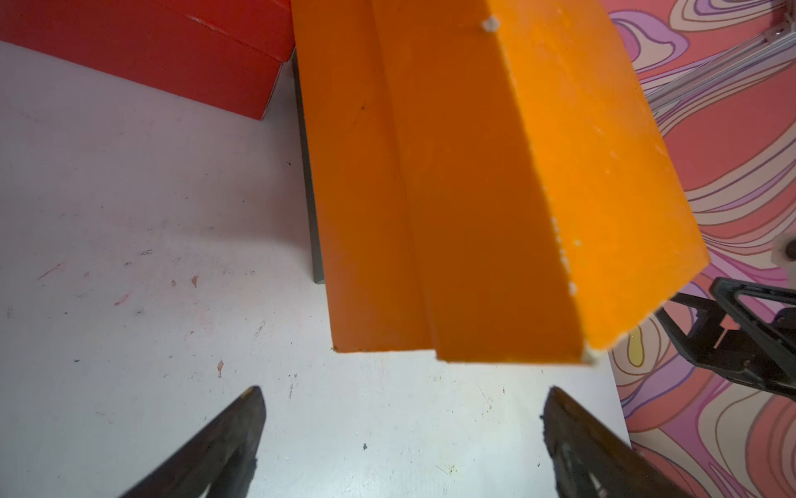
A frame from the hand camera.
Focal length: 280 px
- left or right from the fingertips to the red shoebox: left
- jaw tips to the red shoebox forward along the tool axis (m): 0.179
